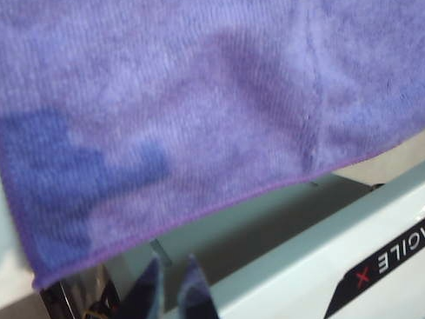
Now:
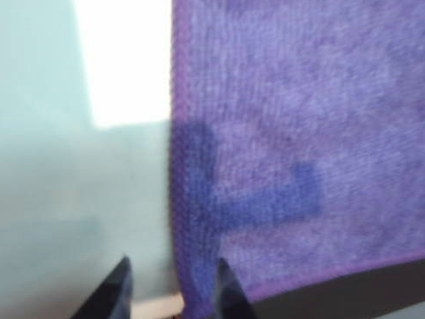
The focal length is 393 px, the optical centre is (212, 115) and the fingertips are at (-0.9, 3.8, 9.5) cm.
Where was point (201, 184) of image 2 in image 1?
[27, 174]
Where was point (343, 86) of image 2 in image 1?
[133, 74]
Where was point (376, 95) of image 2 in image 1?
[161, 77]
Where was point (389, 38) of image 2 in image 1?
[164, 31]
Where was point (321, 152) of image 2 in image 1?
[131, 129]
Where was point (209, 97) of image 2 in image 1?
[13, 99]
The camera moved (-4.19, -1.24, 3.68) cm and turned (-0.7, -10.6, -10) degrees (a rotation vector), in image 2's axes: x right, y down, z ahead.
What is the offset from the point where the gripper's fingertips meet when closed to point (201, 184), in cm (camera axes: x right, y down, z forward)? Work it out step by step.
Same point in image 1: (27, 174)
Lens distortion: small
With the camera's turn undone = (27, 174) rotated by (0.7, 10.6, 10) degrees = (103, 141)
Shift in x = 103 - 201 = -98 px
Pixels from centre = 103 - 212 = -109 px
Depth = (focal length * move right - pixels from centre * move ahead) / shift = (393 * (-4.19) - (-109) * 3.68) / (-98) = (-1646.67 - (-401.12)) / (-98) = -1245.55 / (-98) = 12.7 cm
Right of the camera = (x - centre x) * depth / focal length = (201 - 212) * 12.7 / 393 = -0.4 cm
Down from the camera = (y - centre y) * depth / focal length = (184 - 115) * 12.7 / 393 = 2.2 cm
From the fingertips = (right, down, depth) - fingertips = (-0.4, 2.2, 12.7) - (-0.9, 3.8, 9.5) = (0.5, -1.6, 3.2) cm
Between the fingers? no
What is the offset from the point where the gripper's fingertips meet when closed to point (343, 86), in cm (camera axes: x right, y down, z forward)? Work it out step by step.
Same point in image 1: (133, 74)
Lens distortion: small
With the camera's turn undone = (133, 74) rotated by (0.7, 10.6, 10) degrees = (215, 63)
Shift in x = 215 - 343 = -128 px
Pixels from centre = 215 - 212 = 3 px
Depth = (focal length * move right - pixels from centre * move ahead) / shift = (393 * (-4.19) - 3 * 3.68) / (-128) = (-1646.67 - 11.04) / (-128) = -1657.71 / (-128) = 13.0 cm
Right of the camera = (x - centre x) * depth / focal length = (343 - 212) * 13.0 / 393 = 4.3 cm
Down from the camera = (y - centre y) * depth / focal length = (86 - 115) * 13.0 / 393 = -1.0 cm
From the fingertips = (right, down, depth) - fingertips = (4.3, -1.0, 13.0) - (-0.9, 3.8, 9.5) = (5.2, -4.8, 3.5) cm
Between the fingers? no
